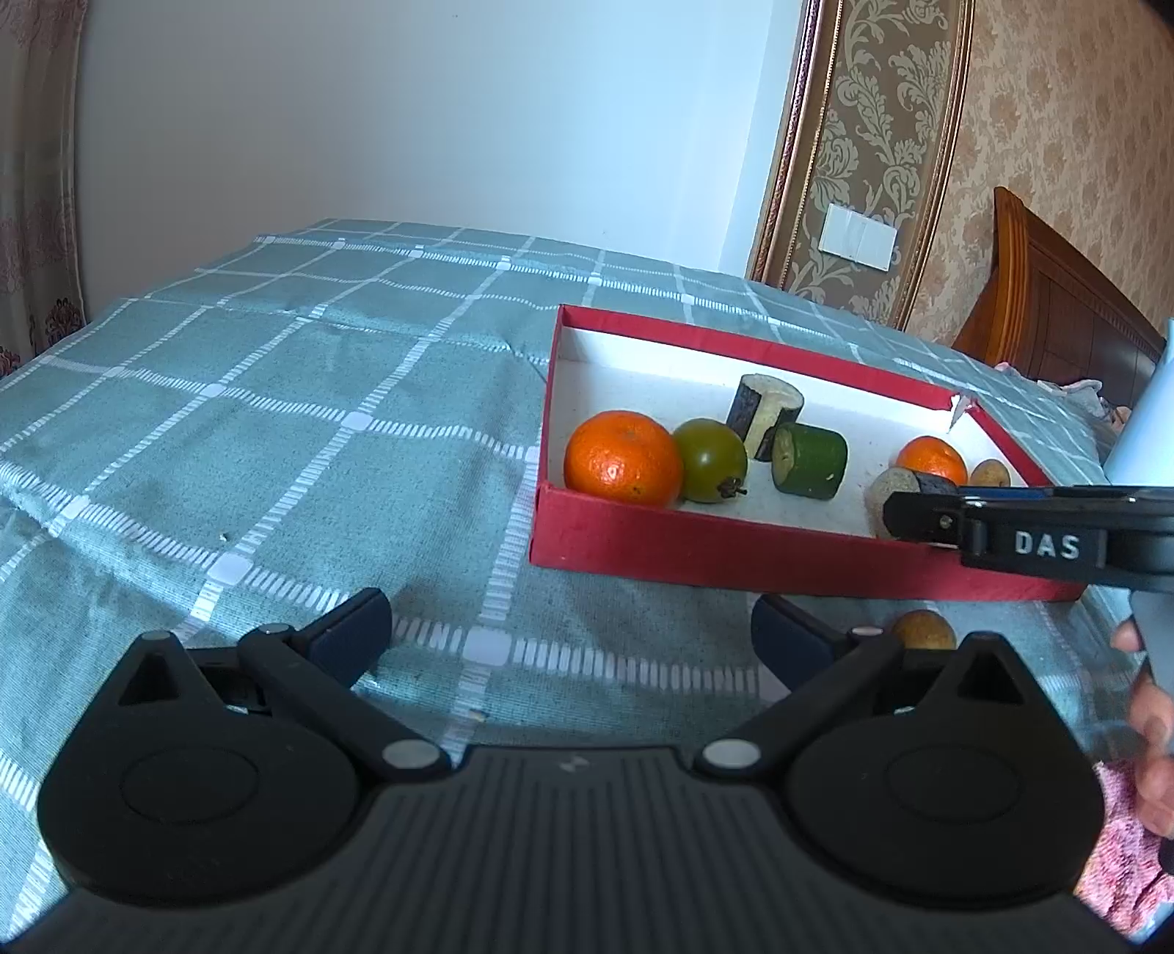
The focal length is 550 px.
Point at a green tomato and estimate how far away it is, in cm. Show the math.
Pixel: (711, 448)
Endpoints: (705, 418), (719, 502)
Span in the image = √((719 − 705)² + (502 − 418)²) = 85 px
Real span ≈ 3.4 cm
Depth = focal length × real span / span in the image = 550 × 3.4 / 85 = 22.0 cm
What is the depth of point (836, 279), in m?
0.868
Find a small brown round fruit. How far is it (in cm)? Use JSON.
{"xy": [923, 627], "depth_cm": 15.3}
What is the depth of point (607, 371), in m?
0.323
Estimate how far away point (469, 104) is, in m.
0.705
